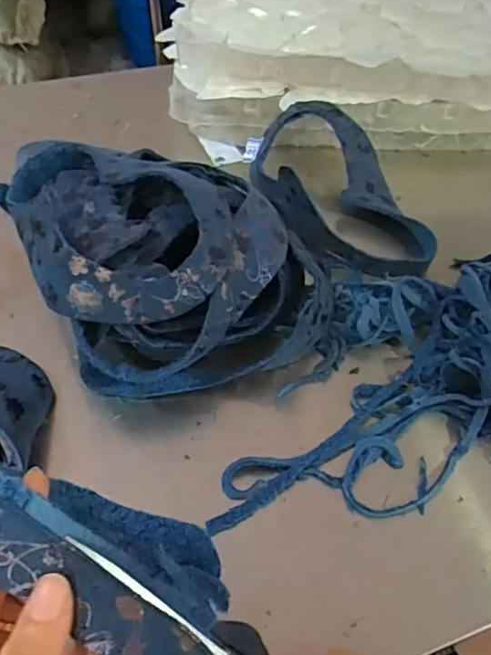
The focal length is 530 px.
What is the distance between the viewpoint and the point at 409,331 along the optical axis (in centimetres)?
47.6

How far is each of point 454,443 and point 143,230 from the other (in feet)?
0.996

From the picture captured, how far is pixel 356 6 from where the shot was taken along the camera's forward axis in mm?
756

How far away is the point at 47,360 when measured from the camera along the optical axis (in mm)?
471

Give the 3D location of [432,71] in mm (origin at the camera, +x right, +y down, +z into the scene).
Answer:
(218, -294, 647)

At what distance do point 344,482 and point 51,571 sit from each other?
9.82 inches

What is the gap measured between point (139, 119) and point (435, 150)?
0.393 meters

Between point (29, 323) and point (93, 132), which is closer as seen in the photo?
point (29, 323)

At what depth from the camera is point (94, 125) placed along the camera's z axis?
28.91 inches

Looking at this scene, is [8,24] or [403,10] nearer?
[403,10]

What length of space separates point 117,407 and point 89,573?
0.257 metres

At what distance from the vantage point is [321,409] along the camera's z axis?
0.444m

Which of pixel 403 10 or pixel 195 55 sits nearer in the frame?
pixel 195 55

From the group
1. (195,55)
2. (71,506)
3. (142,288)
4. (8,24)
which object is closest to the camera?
(71,506)

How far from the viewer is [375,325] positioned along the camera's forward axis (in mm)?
478

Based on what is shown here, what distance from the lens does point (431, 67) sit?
65.2 centimetres

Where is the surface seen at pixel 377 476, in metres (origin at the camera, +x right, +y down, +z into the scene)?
(0.102, 0.116, 0.398)

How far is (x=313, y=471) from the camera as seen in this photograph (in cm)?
39.5

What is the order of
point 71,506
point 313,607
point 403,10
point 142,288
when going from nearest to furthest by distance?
point 71,506 < point 313,607 < point 142,288 < point 403,10

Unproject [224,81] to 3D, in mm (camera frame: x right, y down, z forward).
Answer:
(-23, -289, 673)

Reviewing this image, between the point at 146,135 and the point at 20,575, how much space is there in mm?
631

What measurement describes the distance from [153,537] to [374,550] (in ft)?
0.595

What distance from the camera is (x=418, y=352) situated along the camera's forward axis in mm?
475
